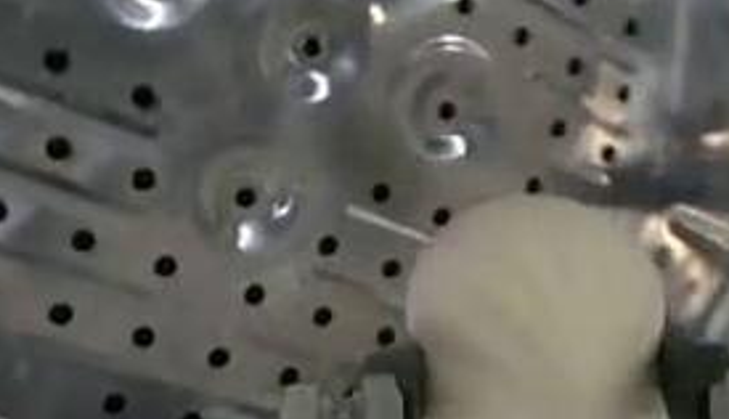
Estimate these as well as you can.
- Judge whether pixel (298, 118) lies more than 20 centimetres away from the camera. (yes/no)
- Yes.
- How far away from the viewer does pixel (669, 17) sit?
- Around 29.9 centimetres.
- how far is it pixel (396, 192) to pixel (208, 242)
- Around 6.1 centimetres.
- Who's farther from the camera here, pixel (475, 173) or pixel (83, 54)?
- Pixel (475, 173).
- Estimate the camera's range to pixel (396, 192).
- Around 29.0 centimetres.
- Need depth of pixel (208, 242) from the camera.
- Around 27.4 centimetres.
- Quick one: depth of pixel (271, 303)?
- Around 28.3 centimetres.
